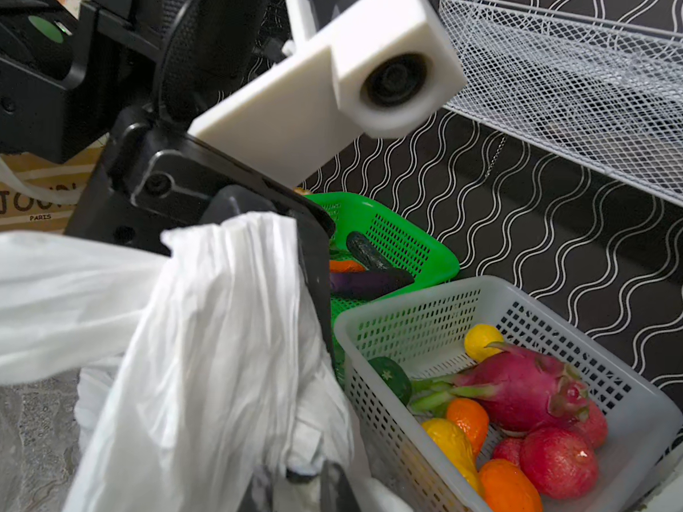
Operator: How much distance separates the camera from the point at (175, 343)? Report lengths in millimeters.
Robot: About 74 mm
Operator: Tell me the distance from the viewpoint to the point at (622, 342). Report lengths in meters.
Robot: About 0.535 m
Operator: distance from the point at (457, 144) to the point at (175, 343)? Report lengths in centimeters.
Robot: About 64.7 cm
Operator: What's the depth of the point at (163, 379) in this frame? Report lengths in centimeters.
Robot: About 7.2 cm
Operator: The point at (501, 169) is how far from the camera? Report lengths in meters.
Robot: About 0.613 m
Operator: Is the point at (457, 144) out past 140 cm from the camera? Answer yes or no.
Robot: No
